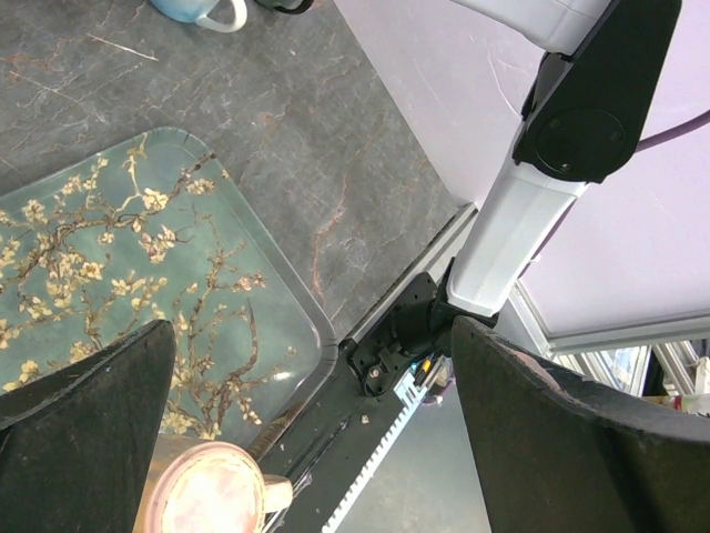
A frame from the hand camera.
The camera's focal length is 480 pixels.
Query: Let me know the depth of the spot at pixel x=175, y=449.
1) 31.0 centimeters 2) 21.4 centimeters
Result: 1)
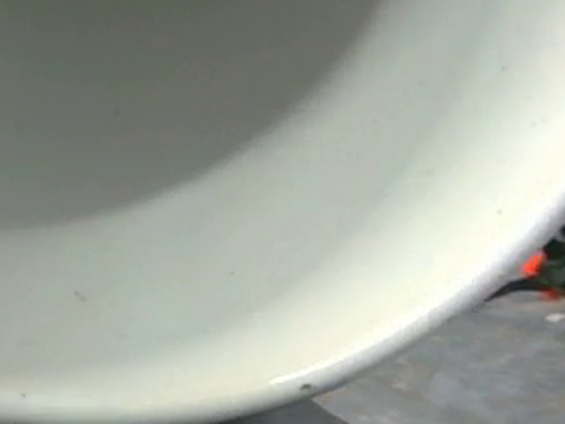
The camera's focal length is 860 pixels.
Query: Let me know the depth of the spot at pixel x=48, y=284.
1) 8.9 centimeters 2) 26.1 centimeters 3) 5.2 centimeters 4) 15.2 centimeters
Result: 1)
